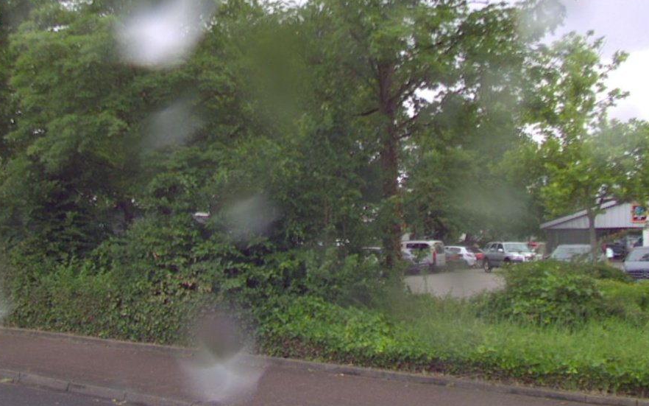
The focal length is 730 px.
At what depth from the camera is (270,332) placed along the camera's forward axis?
9761 mm

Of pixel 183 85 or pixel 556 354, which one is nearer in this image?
pixel 556 354

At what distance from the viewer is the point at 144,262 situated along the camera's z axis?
1125cm

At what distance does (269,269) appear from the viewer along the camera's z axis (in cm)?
1044

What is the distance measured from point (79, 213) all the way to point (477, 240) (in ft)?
170

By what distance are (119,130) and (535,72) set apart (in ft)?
20.6

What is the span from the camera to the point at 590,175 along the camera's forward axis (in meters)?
24.7

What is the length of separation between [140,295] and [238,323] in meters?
1.92

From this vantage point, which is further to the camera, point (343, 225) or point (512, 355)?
point (343, 225)

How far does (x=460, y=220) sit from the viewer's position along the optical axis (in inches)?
2237

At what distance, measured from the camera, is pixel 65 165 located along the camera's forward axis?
42.8 feet

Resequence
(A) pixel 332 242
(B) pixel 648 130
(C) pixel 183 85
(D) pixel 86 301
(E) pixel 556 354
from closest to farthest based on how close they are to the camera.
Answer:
(E) pixel 556 354, (A) pixel 332 242, (D) pixel 86 301, (C) pixel 183 85, (B) pixel 648 130

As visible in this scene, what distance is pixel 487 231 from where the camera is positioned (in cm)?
6429

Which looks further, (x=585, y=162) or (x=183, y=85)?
(x=585, y=162)

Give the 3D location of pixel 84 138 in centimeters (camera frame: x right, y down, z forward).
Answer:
(-390, -102, 1156)

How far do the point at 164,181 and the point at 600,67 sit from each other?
2056 centimetres

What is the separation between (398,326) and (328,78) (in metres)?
3.56

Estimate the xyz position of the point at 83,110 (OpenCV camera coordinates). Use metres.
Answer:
(-4.60, -1.74, 13.60)

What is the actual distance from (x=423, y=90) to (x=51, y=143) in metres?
6.86

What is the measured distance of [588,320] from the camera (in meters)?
9.29

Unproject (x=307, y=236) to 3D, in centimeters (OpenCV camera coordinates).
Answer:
(-27, 48, 1087)

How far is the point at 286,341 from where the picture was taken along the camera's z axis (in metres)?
9.58

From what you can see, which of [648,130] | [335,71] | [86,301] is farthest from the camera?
[648,130]
